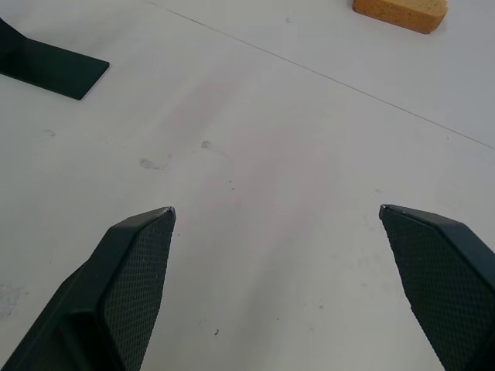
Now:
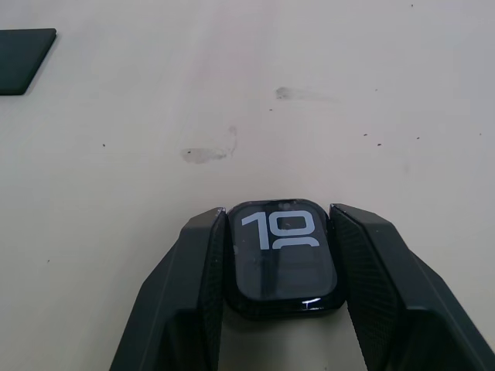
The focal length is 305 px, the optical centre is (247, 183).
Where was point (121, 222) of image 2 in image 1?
[99, 183]
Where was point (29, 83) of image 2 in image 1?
[85, 93]
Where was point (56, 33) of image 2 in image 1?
[109, 65]
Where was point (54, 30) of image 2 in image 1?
[108, 63]
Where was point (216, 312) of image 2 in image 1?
on the gripper
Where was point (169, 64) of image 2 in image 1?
[160, 106]
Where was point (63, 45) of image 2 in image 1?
[110, 73]
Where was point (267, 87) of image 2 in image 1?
[201, 139]
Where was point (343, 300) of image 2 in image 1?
on the gripper
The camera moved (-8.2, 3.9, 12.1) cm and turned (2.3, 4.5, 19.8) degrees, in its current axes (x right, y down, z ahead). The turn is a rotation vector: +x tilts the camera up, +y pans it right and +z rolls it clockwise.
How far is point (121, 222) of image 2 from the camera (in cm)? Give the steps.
Match in image 1: (99, 183)
Lens distortion: small
Corrected for the turn = (99, 183) rotated by (-2.3, -4.5, -19.8) degrees = (79, 252)
Parallax in x = 79 - 121 = -42 px
Pixels from centre = 79 - 247 = -168 px
Depth = (focal length · move right - pixels from centre · move ahead) / parallax = (305 · (-8.2) - (-168) · 12.1) / (-42) = (-2501 - (-2032.8)) / (-42) = -468.2 / (-42) = 11.1 cm
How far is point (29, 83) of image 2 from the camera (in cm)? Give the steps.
Match in image 1: (85, 93)
Lens distortion: small
Corrected for the turn = (85, 93) rotated by (-2.3, -4.5, -19.8) degrees = (34, 168)
Parallax in y = 168 - 83 = 85 px
Pixels from centre = 168 - 183 = -15 px
Depth = (focal length · move down - pixels from centre · move ahead) / parallax = (305 · 3.9 - (-15) · 12.1) / 85 = (1189.5 - (-181.5)) / 85 = 1371 / 85 = 16.1 cm
